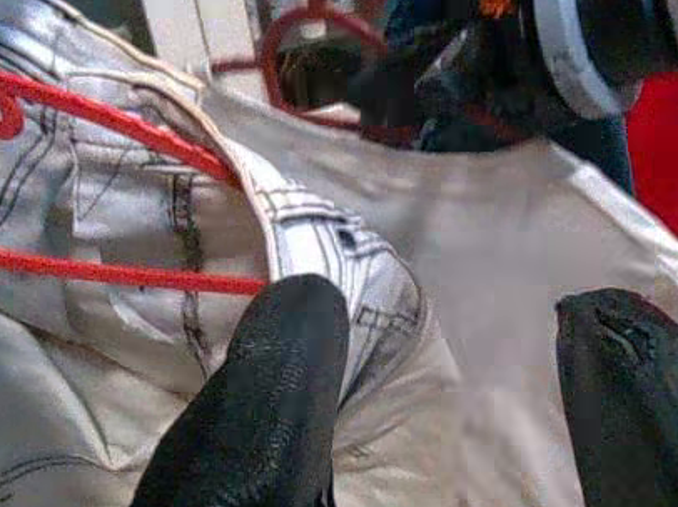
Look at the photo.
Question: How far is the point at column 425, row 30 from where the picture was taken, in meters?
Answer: Maybe 0.273 m.

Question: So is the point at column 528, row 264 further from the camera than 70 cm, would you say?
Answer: No

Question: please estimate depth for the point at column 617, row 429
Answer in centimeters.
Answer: 7.3 cm or so.

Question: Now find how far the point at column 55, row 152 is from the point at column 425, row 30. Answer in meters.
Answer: Looks like 0.148 m.

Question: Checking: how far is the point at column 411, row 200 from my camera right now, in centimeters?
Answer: Close to 31.8 cm.

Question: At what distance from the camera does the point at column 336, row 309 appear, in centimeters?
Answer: It's 9.9 cm away.

